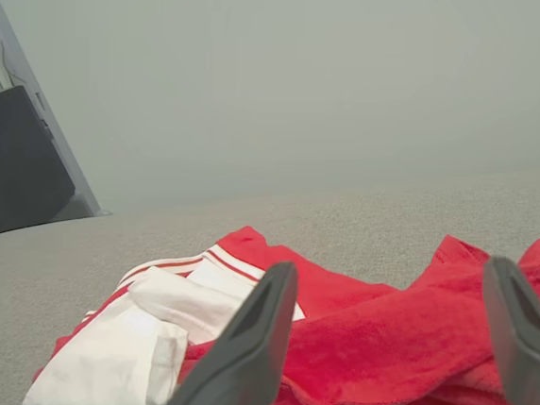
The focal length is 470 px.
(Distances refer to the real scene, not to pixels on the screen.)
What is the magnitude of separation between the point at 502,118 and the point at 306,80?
355 mm

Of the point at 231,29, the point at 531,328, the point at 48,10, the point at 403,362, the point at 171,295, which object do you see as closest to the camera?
the point at 531,328

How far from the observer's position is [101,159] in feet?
3.574

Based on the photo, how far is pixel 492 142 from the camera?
2.569 ft

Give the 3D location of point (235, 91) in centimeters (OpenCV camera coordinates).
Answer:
(-5.9, -20.3, 91.0)

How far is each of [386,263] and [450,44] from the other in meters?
0.516

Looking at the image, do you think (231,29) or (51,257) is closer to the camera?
(51,257)

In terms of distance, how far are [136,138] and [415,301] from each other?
87.7 cm

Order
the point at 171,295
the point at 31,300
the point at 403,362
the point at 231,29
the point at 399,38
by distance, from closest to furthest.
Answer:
the point at 403,362 → the point at 171,295 → the point at 31,300 → the point at 399,38 → the point at 231,29

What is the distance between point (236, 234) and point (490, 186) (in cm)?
27.5

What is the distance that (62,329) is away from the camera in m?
0.439

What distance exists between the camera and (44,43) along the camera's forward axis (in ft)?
3.283

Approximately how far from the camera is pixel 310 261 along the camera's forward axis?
15.72 inches

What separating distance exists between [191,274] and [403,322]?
22.9 cm

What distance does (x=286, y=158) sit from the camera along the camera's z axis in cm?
93.8

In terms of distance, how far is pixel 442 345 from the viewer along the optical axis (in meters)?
0.221

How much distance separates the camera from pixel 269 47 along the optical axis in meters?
0.851

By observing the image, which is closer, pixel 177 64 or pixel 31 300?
pixel 31 300

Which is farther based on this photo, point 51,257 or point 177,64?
point 177,64

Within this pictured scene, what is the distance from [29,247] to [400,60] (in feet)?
1.989

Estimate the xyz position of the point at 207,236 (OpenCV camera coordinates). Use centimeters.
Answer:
(-6.6, 3.8, 53.6)

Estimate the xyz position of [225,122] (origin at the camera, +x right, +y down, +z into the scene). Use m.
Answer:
(-0.081, -0.151, 0.947)

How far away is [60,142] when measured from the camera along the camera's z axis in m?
1.100
